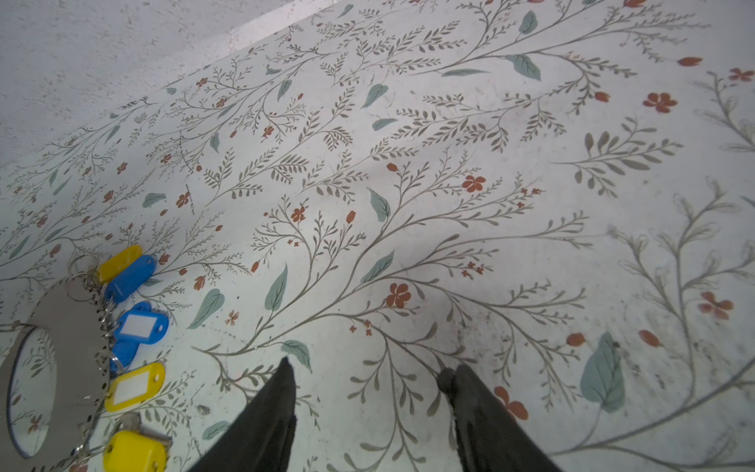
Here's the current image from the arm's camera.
Operator: To bring the blue key tag @ (x=140, y=271) to the middle of the view, should the image content be dragged left or right?
Options: left | right
Robot: right
Operator: After a horizontal flip of this frame, like a selfie preview, where would the blue key tag @ (x=140, y=271) appear: right or left?
Options: right | left
Robot: right
Operator: If only the left half of the picture were kept, would the yellow key tag @ (x=135, y=387) be cropped out?
Options: no | yes
Robot: no
Operator: Suppose the gripper picks items starting from the bottom of the frame and working up. Which of the blue key tag @ (x=140, y=271) or the yellow key tag @ (x=135, y=387) does it pick second?
Options: the blue key tag | the yellow key tag
Robot: the blue key tag
